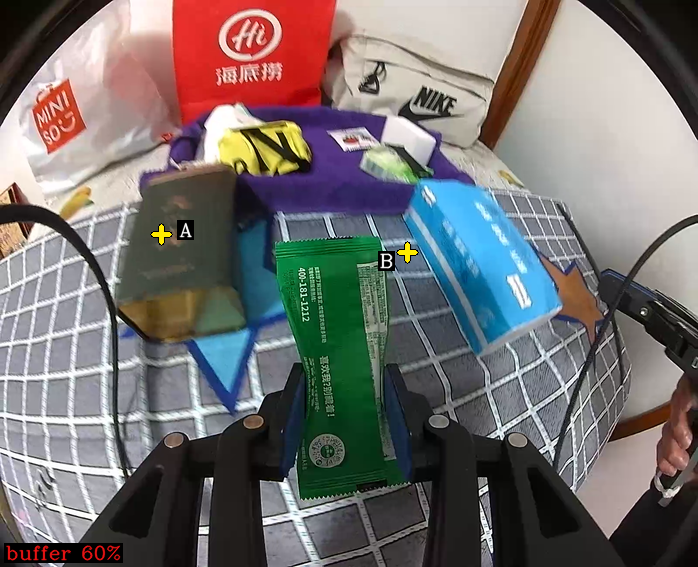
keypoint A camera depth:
13 cm.
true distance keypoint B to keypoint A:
21 cm.
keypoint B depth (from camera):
25 cm.
